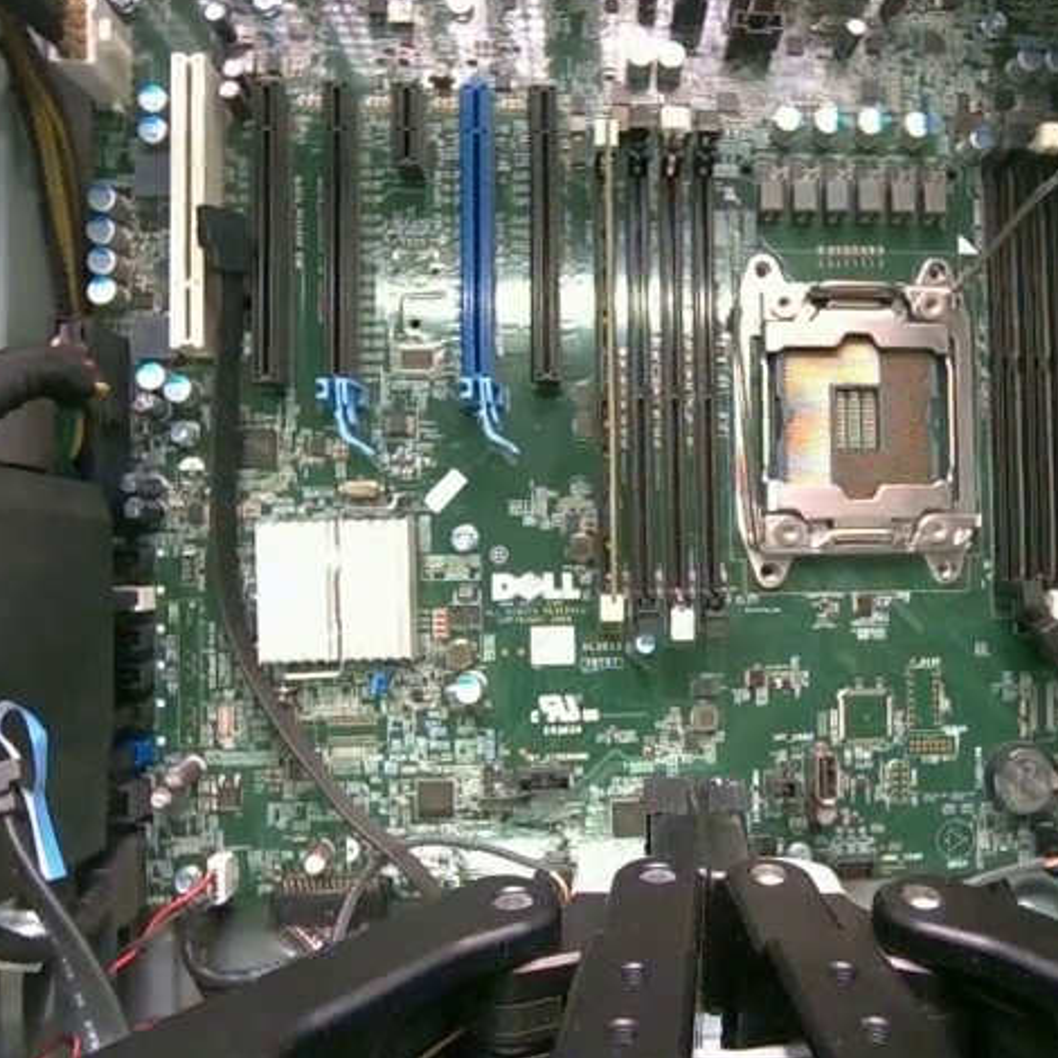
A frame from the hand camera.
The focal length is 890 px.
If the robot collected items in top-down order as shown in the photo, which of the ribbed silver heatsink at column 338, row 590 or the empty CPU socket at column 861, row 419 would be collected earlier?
The empty CPU socket.

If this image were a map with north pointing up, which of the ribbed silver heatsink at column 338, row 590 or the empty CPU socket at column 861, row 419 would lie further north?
The empty CPU socket.

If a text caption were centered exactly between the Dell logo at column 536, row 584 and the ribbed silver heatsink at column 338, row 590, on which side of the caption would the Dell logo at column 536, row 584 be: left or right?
Right.

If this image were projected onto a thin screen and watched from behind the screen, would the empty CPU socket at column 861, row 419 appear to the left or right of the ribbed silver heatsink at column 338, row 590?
Left.

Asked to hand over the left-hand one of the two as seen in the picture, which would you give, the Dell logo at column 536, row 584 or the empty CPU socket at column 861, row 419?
The Dell logo.

